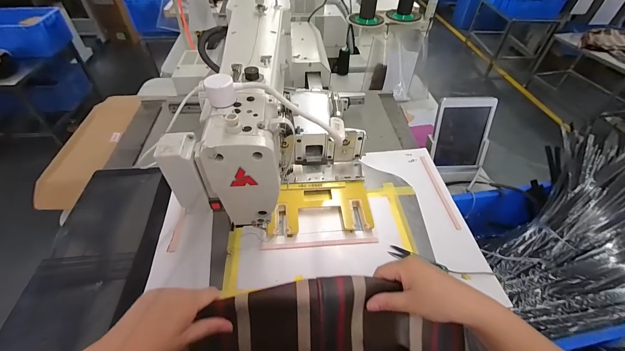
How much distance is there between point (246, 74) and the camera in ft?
1.494

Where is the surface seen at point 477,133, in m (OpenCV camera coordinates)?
(0.437, -0.113, 0.752)

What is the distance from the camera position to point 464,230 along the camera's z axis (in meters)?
0.563

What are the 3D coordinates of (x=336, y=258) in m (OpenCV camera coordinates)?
(0.045, 0.156, 0.534)

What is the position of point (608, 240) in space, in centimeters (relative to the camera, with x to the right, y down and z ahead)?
(65.8, 14.5, 63.0)

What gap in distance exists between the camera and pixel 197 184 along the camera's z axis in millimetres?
406

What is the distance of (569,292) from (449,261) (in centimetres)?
33.8

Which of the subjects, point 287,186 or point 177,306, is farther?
point 287,186

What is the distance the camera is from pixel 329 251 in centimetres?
54.1

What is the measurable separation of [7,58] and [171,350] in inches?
88.54

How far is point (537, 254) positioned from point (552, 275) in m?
0.050

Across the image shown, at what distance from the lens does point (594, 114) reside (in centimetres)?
200.9

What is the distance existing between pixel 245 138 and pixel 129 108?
69.3 centimetres

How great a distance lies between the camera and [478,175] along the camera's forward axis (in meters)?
0.769

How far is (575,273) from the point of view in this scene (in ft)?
2.072

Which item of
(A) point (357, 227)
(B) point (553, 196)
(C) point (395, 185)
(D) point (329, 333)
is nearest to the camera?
(D) point (329, 333)

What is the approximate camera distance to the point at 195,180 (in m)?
0.400

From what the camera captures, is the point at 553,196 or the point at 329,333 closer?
the point at 329,333

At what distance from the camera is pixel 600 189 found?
645 millimetres

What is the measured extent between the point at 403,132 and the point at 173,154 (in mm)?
623

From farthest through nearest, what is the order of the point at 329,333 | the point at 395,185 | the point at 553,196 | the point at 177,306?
the point at 553,196 → the point at 395,185 → the point at 329,333 → the point at 177,306

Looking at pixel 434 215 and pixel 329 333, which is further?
pixel 434 215

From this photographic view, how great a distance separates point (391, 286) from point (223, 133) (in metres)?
0.286
